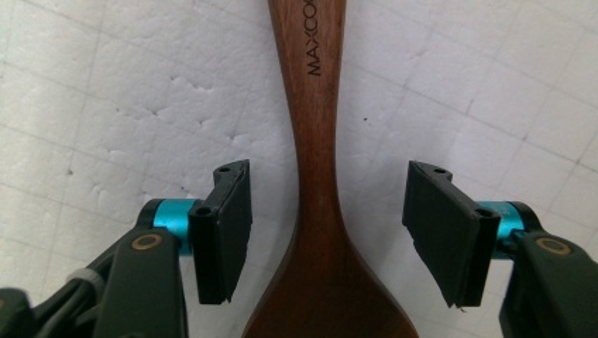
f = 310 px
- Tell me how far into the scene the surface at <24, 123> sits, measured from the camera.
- about 9.7 cm
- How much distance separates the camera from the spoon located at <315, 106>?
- about 8.9 cm
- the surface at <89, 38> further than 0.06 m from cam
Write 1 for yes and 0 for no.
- 1
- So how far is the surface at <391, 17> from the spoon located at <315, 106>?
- about 3.8 cm
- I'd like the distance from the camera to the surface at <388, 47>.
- about 9.7 cm
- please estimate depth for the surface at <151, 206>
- about 7.5 cm
